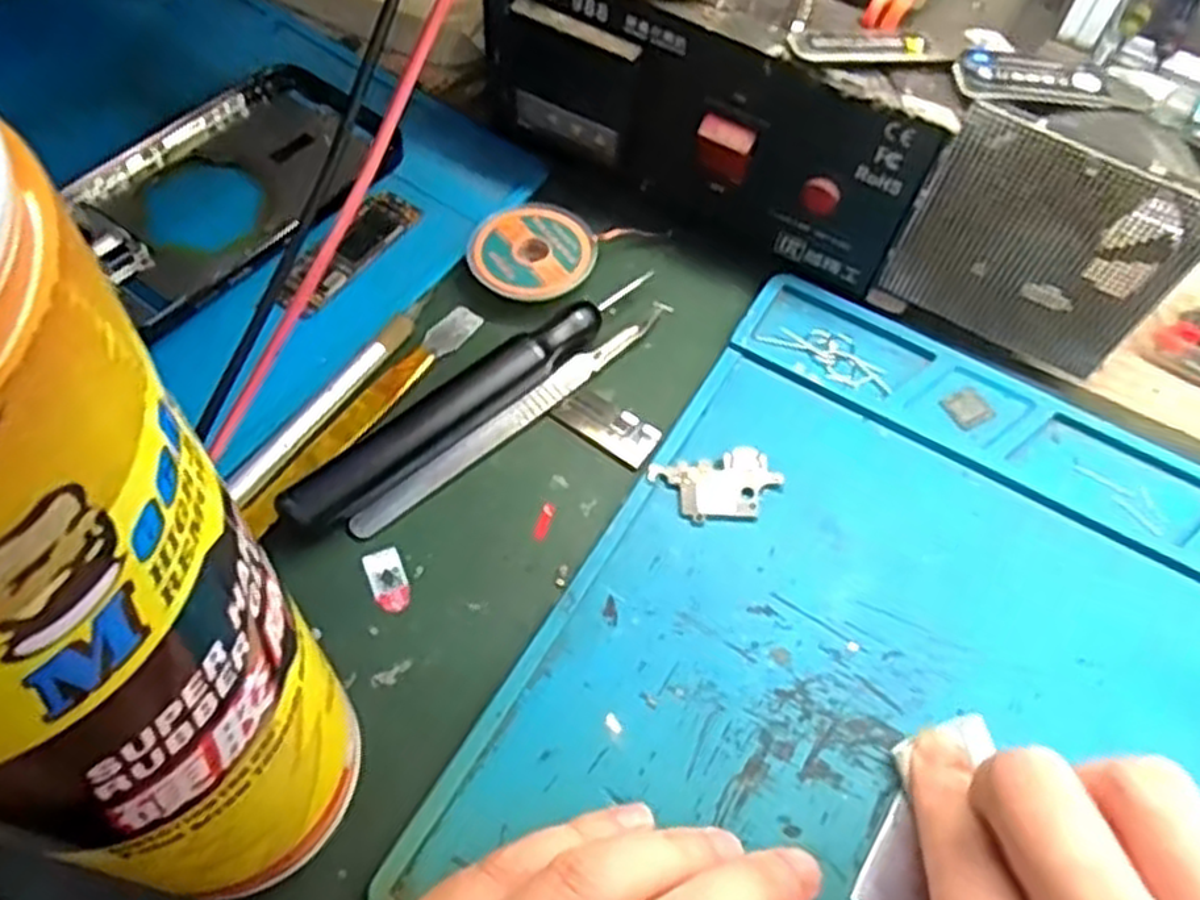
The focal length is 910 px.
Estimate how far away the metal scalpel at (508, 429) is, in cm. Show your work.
Opposite edges: (353, 534), (669, 306)
Actual span ≈ 12.9 cm
Apparent span = √((669 − 353)² + (534 − 306)²) = 390 px
Depth = focal length × actual span / apparent span = 910 × 12.9 / 390 = 30.1 cm
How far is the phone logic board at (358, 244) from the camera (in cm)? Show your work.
Opposite edges: (278, 304), (401, 197)
Actual span ≈ 5.9 cm
Apparent span = √((401 − 278)² + (304 − 197)²) = 163 px
Depth = focal length × actual span / apparent span = 910 × 5.9 / 163 = 32.9 cm
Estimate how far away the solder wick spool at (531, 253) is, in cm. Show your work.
Opposite edges: (465, 255), (598, 255)
Actual span ≈ 4.8 cm
Apparent span = 598 − 465 = 133 px
Depth = focal length × actual span / apparent span = 910 × 4.8 / 133 = 32.8 cm
